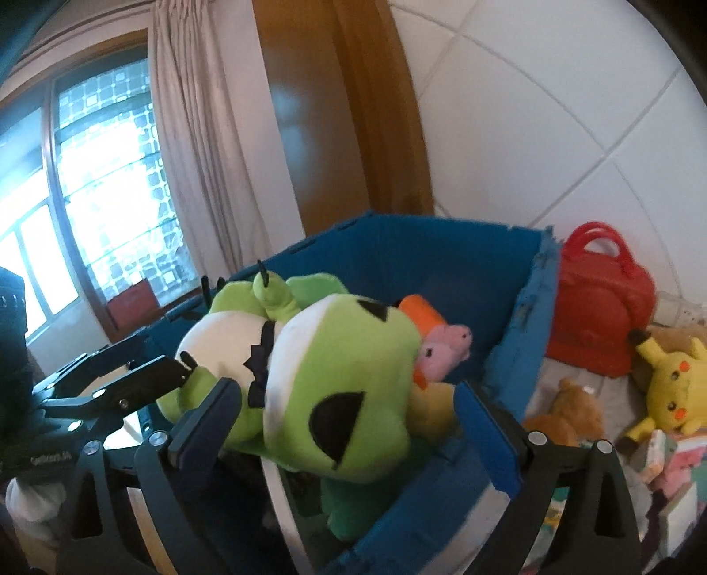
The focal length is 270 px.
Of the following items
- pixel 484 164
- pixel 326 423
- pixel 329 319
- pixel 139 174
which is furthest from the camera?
pixel 139 174

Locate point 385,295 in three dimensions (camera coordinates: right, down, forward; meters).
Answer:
(0.087, -0.013, 0.649)

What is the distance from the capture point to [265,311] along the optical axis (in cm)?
22.6

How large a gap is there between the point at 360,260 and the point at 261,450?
0.472m

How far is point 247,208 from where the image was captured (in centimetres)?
128.2

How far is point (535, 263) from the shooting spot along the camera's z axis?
0.837ft

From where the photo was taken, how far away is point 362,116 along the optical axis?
1.734 ft

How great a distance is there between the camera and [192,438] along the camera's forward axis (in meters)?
0.066

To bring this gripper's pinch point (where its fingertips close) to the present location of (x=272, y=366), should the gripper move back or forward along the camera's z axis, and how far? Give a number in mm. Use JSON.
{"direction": "forward", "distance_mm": 24}

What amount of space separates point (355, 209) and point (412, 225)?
0.587 feet

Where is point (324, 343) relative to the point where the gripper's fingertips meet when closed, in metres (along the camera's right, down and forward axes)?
(-0.015, -0.013, 0.017)

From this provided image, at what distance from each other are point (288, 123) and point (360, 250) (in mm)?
463

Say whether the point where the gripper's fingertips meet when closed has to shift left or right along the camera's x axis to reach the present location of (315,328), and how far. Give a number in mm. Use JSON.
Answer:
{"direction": "left", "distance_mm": 21}

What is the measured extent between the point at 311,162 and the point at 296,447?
2.392ft

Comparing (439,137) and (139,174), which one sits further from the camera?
(139,174)

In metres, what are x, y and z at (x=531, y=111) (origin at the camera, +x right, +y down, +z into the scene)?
(0.379, -0.395, 0.368)

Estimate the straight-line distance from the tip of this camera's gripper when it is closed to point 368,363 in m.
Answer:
0.018

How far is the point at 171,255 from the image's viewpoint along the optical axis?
127.7 centimetres

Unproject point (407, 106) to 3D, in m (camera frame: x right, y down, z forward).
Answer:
(0.129, -0.432, 0.484)

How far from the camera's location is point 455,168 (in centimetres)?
57.0

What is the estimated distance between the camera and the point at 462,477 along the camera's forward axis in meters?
0.109

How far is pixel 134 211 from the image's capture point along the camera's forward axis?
1047 mm

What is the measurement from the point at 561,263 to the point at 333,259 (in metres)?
0.447

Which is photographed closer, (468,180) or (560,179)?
(560,179)

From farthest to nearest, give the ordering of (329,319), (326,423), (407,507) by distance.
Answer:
1. (329,319)
2. (326,423)
3. (407,507)

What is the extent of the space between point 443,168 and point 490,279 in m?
0.312

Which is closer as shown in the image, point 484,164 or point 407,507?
point 407,507
